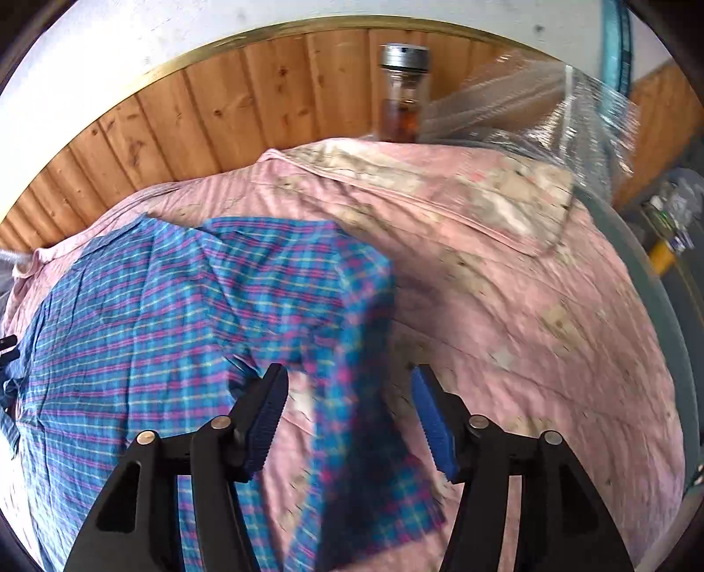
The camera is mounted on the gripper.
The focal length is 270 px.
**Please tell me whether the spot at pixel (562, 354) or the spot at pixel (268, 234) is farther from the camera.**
spot at pixel (268, 234)

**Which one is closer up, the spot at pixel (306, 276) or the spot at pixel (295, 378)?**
spot at pixel (295, 378)

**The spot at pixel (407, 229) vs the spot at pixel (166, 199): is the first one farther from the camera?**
No.

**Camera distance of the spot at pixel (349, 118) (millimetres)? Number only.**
361

